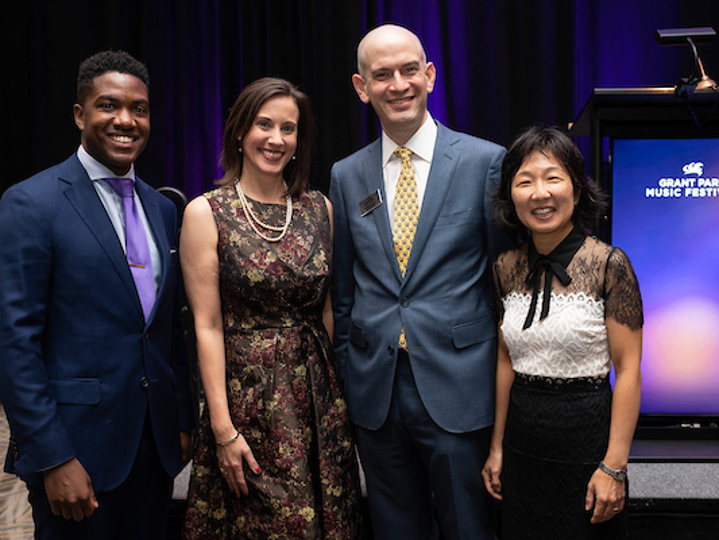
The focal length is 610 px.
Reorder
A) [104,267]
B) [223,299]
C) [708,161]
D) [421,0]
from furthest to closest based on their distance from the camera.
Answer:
[421,0] > [708,161] > [223,299] > [104,267]

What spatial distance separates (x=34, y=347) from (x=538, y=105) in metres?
3.36

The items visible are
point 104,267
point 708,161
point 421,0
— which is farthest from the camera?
point 421,0

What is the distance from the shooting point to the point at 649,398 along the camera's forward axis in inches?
108

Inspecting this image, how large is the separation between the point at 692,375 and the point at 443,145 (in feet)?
5.64

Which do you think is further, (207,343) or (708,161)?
(708,161)

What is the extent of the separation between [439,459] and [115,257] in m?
1.04

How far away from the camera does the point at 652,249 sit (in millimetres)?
2663

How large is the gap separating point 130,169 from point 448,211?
0.92 m

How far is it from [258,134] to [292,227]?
0.95ft

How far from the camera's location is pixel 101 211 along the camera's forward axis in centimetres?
159

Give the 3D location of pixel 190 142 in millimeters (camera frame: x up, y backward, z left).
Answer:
(913, -4353, 1207)

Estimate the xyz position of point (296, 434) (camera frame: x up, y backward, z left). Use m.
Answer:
(-0.46, -1.72, 0.18)

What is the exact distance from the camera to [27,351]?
1425 mm

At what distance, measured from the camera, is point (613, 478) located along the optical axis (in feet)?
4.91

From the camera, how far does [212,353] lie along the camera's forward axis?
1734mm

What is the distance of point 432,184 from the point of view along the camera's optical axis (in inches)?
69.9

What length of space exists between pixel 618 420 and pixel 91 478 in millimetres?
1333

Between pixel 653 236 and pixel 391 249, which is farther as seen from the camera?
pixel 653 236

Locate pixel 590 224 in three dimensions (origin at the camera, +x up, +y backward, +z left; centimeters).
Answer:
(12, -166, -63)

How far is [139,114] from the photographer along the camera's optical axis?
1.68 metres

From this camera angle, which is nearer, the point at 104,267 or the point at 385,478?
the point at 104,267

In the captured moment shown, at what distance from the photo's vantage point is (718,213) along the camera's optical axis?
8.58 ft
